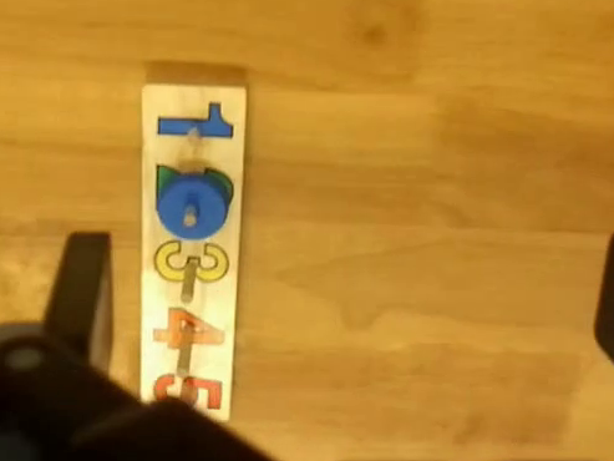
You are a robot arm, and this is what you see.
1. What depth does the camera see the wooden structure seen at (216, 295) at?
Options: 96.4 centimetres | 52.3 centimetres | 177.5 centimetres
52.3 centimetres
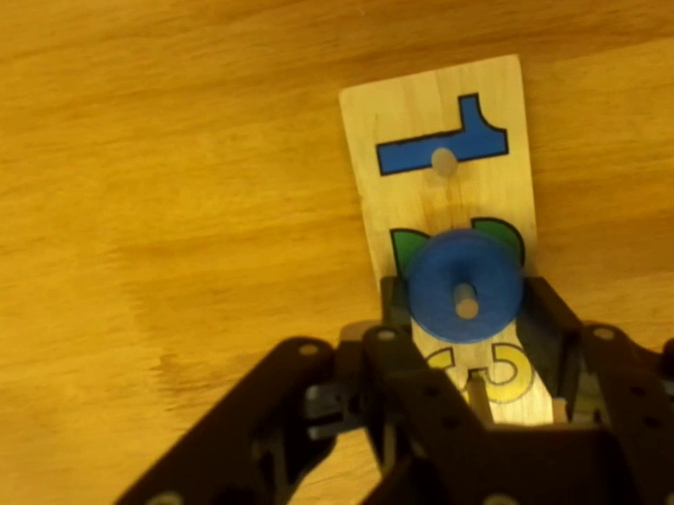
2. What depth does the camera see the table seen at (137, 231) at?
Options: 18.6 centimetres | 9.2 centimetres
18.6 centimetres
